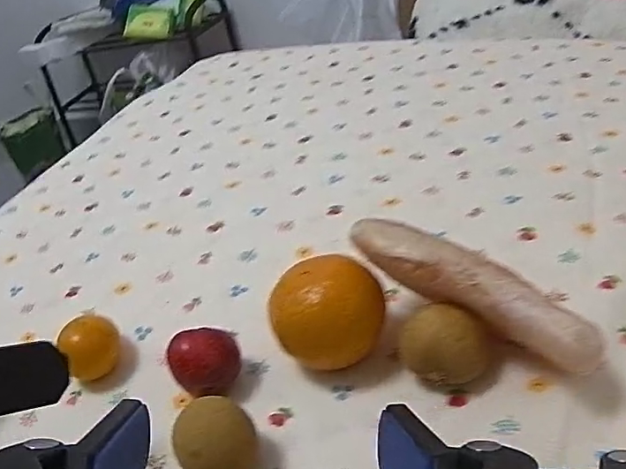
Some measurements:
farther of the red fruit at (200, 358) and the brownish-green round fruit at (215, 437) - the red fruit
